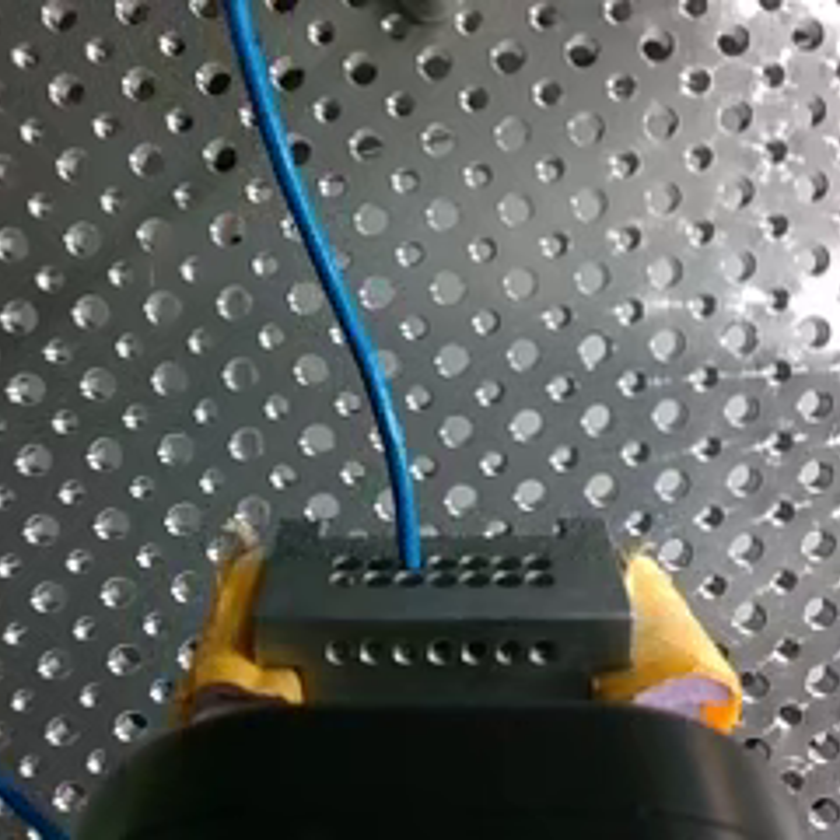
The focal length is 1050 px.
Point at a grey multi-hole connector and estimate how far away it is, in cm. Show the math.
Position in the image: (498, 624)
Opposite edges: (257, 612), (628, 612)
Span in the image = 628 − 257 = 371 px
True span ≈ 4.0 cm
Depth = focal length × true span ÷ span in the image = 1050 × 4.0 ÷ 371 = 11.3 cm
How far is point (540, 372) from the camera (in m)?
0.296
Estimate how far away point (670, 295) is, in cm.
29.3
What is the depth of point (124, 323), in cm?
29.4
